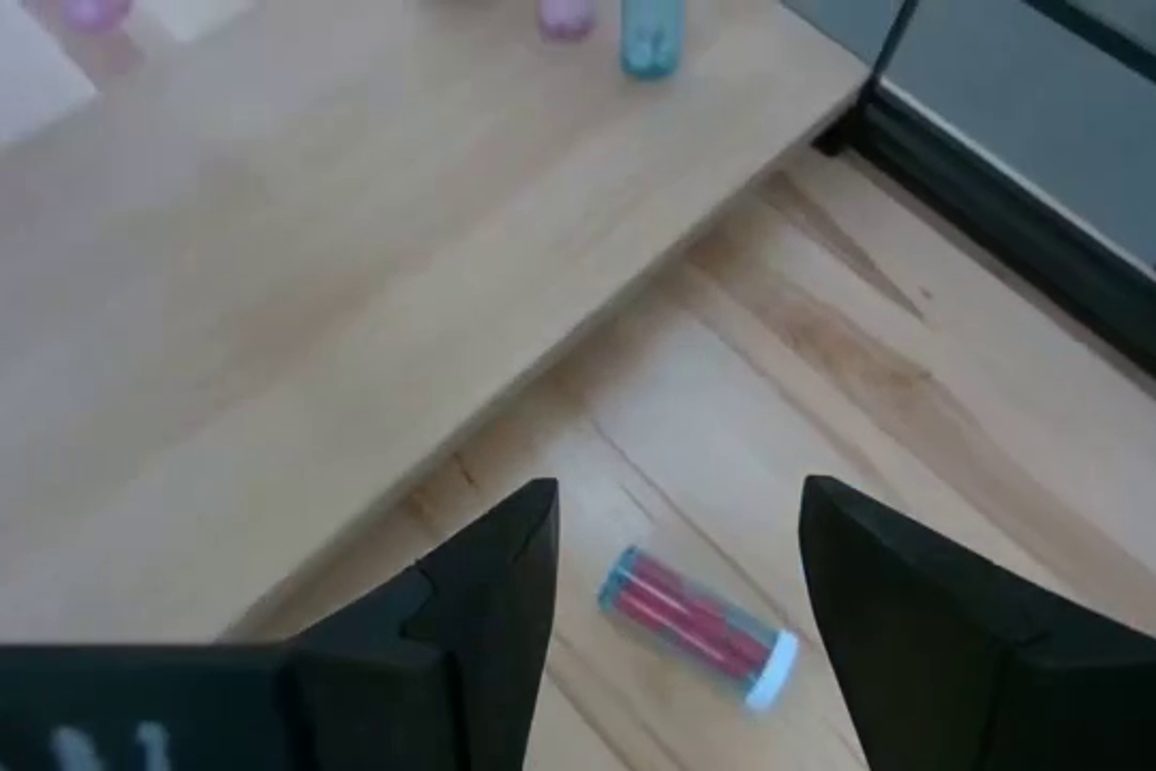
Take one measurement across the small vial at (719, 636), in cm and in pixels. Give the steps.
True size ≈ 6.4 cm
Edges: (615, 567), (786, 681)
Size in the image = √((786 − 615)² + (681 − 567)²) = 206 px
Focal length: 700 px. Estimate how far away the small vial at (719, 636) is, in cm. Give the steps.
Distance = focal length × true size ÷ size in the image = 700 × 6.4 ÷ 206 = 21.7 cm
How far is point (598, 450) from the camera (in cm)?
26.1
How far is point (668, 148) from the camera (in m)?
0.256
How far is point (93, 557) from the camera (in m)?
0.199
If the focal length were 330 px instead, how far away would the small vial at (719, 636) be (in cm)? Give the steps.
Distance = focal length × true size ÷ size in the image = 330 × 6.4 ÷ 206 = 10.3 cm
